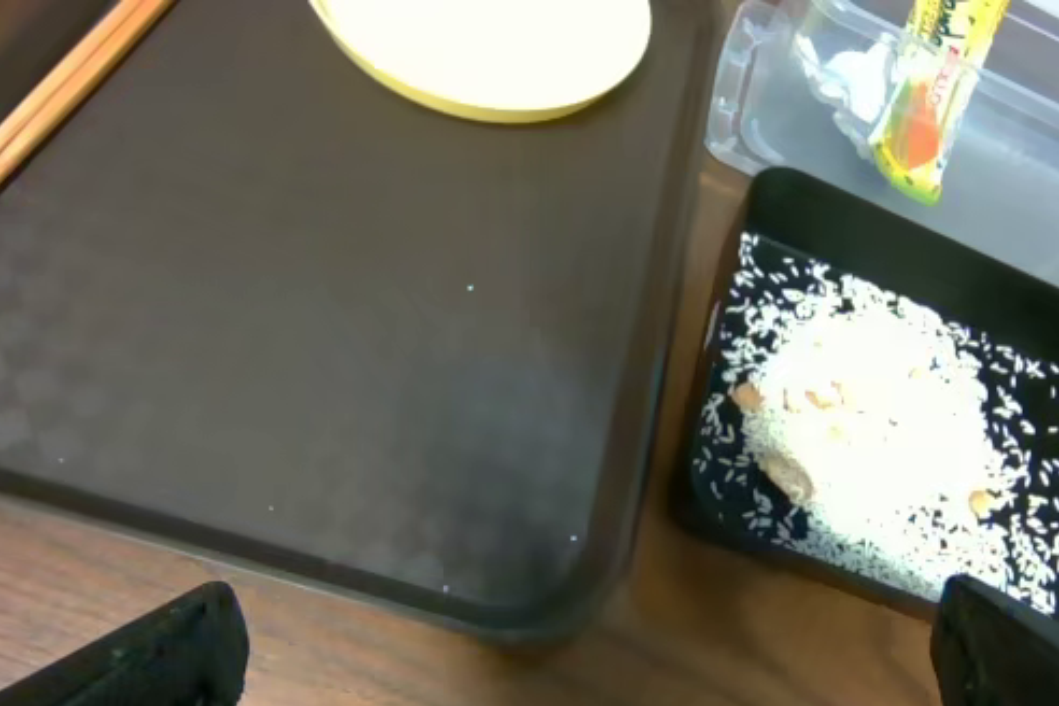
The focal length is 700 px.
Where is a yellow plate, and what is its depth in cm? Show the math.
Location: (498, 61)
Endpoints: (356, 61), (638, 61)
Span in pixels = 638 − 356 = 282 px
Real span ≈ 14.4 cm
Distance from the camera = focal length × real span / span in pixels = 700 × 14.4 / 282 = 35.7 cm
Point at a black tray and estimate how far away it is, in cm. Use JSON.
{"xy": [283, 334], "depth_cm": 27.8}
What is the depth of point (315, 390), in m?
0.27
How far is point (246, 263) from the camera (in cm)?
28.6
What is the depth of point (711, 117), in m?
0.39
